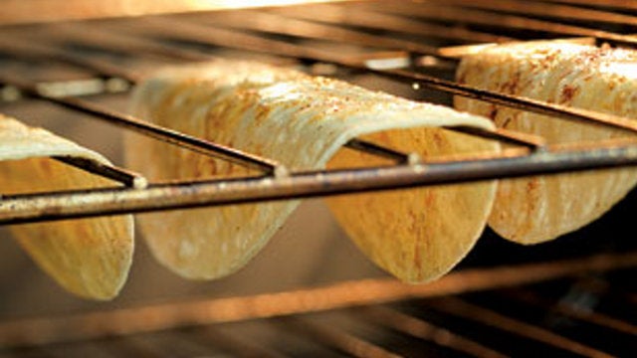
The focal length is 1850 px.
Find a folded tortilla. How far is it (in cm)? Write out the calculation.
Pixel: (299, 144)
Endpoints: (128, 138), (490, 201)
Size in pixels = √((490 − 128)² + (201 − 138)²) = 367 px
True size ≈ 12.0 cm
Distance = focal length × true size ÷ size in pixels = 1850 × 12.0 ÷ 367 = 60.5 cm
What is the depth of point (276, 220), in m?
0.57
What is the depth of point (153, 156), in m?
0.66
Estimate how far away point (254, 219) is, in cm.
58.9
